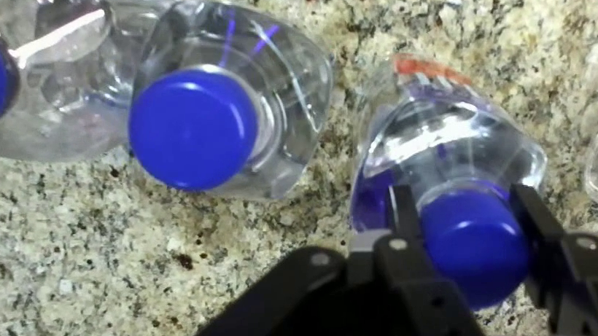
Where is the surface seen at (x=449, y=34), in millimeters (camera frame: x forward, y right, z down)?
(294, 85, -75)

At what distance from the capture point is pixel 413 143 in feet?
0.56

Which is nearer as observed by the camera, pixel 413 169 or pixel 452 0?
pixel 413 169

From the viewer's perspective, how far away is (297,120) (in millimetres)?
175

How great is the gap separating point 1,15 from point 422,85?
5.26 inches

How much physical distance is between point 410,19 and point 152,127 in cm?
20.0

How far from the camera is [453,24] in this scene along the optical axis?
0.29m

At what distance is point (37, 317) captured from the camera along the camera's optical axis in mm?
362

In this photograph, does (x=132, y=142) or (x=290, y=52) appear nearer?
(x=132, y=142)

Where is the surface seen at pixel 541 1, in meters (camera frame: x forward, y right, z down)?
(0.284, 0.135, -0.093)

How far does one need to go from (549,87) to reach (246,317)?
26.0 centimetres

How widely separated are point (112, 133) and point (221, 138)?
2.92 inches

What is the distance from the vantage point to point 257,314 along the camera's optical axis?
0.334 ft

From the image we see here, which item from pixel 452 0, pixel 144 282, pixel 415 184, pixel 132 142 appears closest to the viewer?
pixel 132 142

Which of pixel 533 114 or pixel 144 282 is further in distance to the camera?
pixel 144 282

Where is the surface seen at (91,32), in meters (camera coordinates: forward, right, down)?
(0.181, -0.065, -0.043)

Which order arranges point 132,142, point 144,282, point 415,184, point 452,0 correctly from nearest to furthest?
point 132,142 < point 415,184 < point 452,0 < point 144,282

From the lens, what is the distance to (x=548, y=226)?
0.13m

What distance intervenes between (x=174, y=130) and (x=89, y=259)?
0.799ft

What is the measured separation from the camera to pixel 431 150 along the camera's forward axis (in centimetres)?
16.6

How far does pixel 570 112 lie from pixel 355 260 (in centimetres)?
23.1

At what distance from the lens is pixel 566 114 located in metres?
0.30

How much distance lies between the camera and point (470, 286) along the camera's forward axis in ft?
0.45
